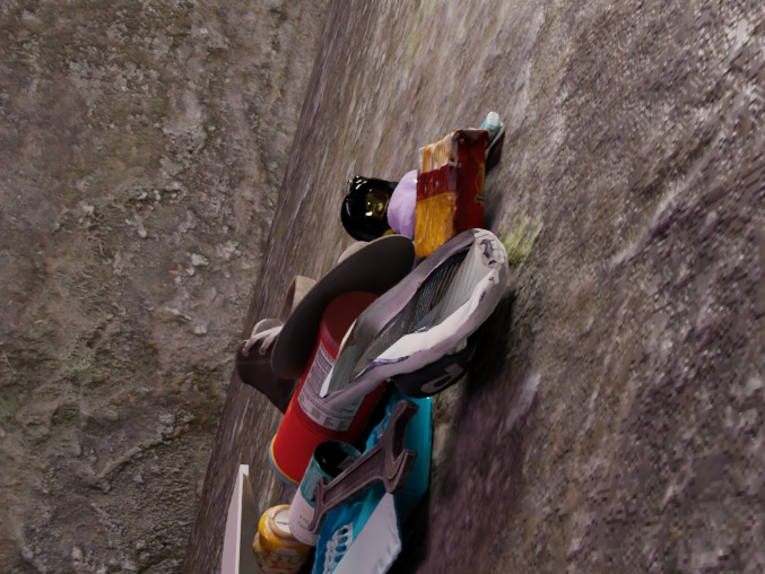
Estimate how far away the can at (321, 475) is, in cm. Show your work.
Opposite edges: (343, 442), (295, 538)
Physical size across the view ≈ 10.2 cm
Size in pixels = sqrt((343 - 295)^2 + (538 - 442)^2) = 107 px
Focal length ≈ 1040 px
Depth = focal length * physical size / size in pixels = 1040 * 10.2 / 107 = 99.1 cm
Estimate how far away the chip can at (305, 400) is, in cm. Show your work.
Opposite edges: (372, 293), (292, 486)
Physical size across the view ≈ 20.0 cm
Size in pixels = sqrt((372 - 292)^2 + (486 - 293)^2) = 209 px
Depth = focal length * physical size / size in pixels = 1040 * 20.0 / 209 = 99.5 cm
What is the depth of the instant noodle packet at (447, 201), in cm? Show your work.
Opposite edges: (486, 131), (417, 257)
Physical size across the view ≈ 11.7 cm
Size in pixels = sqrt((486 - 417)^2 + (257 - 131)^2) = 144 px
Depth = focal length * physical size / size in pixels = 1040 * 11.7 / 144 = 84.5 cm
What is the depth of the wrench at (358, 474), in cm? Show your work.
Opposite edges: (418, 409), (311, 521)
Physical size across the view ≈ 12.2 cm
Size in pixels = sqrt((418 - 311)^2 + (521 - 409)^2) = 155 px
Depth = focal length * physical size / size in pixels = 1040 * 12.2 / 155 = 81.9 cm
